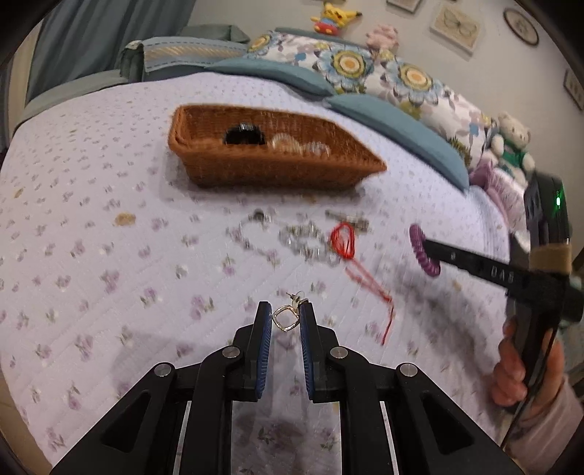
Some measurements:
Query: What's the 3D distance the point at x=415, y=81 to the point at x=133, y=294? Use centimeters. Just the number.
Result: 117.6
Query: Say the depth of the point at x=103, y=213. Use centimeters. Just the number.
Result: 15.8
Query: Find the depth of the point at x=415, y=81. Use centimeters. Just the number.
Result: 67.3
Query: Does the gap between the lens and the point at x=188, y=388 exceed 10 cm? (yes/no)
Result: No.
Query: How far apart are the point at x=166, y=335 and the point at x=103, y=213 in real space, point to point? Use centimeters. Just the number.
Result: 13.7
